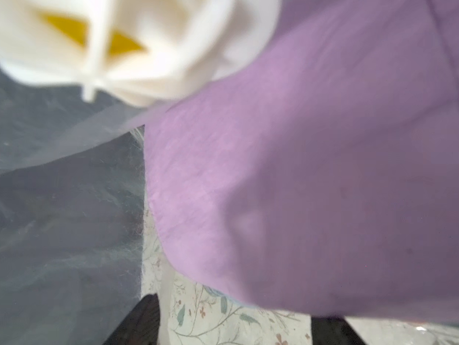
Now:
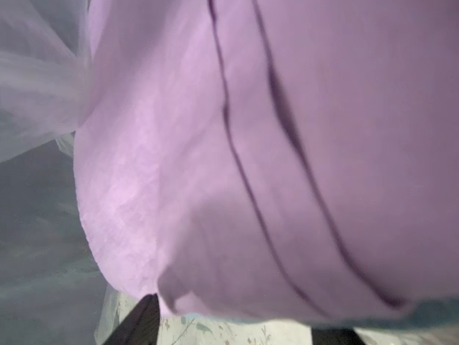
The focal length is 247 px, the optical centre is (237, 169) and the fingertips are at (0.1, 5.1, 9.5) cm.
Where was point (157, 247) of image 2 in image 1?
[262, 234]
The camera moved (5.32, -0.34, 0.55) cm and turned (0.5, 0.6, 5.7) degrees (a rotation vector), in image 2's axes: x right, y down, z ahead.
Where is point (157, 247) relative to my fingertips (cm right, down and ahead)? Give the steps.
In image 1: (262, 234)
Lens distortion: small
With the camera's turn undone = (262, 234) rotated by (-0.5, -0.6, -5.7) degrees = (266, 234)
Disparity in x = 266 - 157 = 109 px
Pixels from centre = 266 - 237 = 29 px
Depth = (focal length * move right - pixels from centre * move ahead) / disparity = (247 * 5.32 - 29 * 0.55) / 109 = (1314.04 - 15.95) / 109 = 1298.09 / 109 = 11.9 cm
Right of the camera ≈ -3.8 cm
Down from the camera ≈ 3.5 cm
Offset = (right, down, depth) - fingertips = (-3.8, 3.5, 11.9) - (0.1, 5.1, 9.5) = (-3.9, -1.6, 2.4) cm
Between the fingers? no
